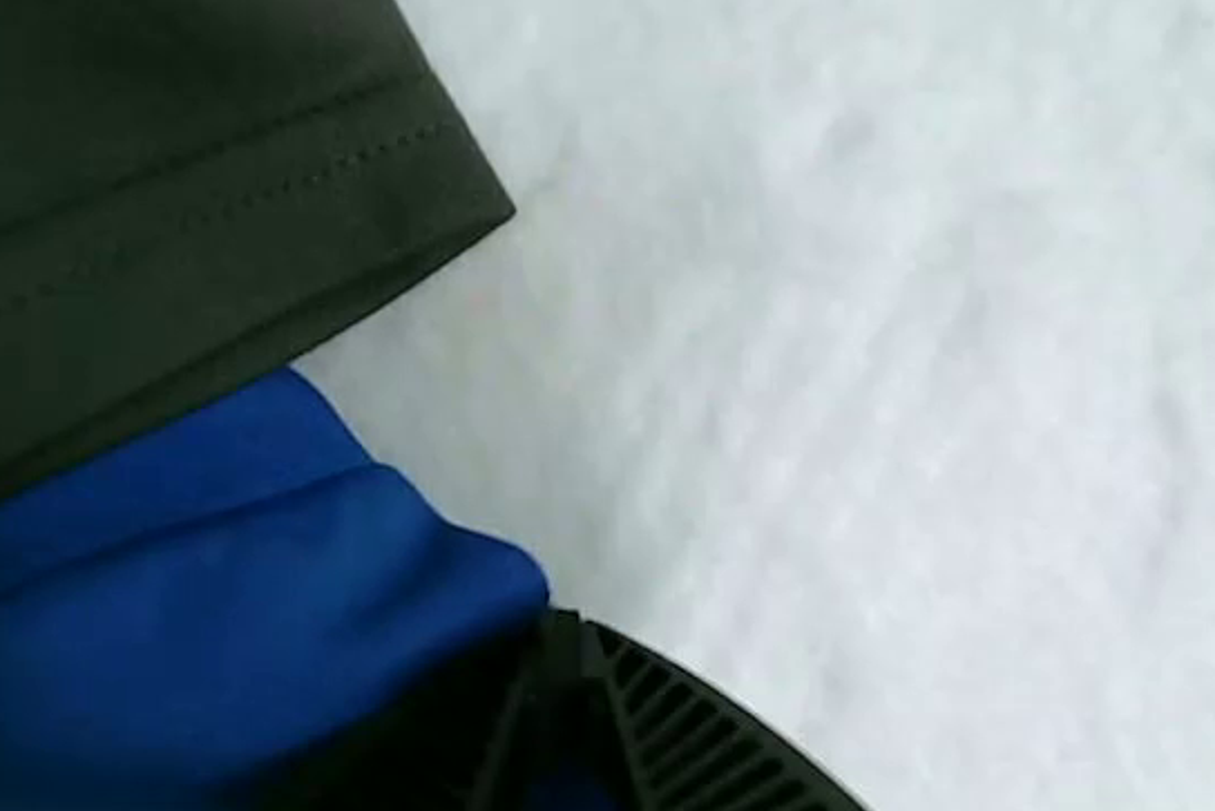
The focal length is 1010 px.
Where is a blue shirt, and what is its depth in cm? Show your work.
Pixel: (164, 657)
Edge pixels: (56, 479), (275, 768)
Apparent size = sqrt((275 - 56)^2 + (768 - 479)^2) = 363 px
True size ≈ 3.6 cm
Depth = focal length * true size / apparent size = 1010 * 3.6 / 363 = 10.0 cm
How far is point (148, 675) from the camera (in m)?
0.10
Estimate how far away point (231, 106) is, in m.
0.10
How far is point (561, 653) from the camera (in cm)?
11.9
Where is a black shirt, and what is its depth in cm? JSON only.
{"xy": [141, 164], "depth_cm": 9.7}
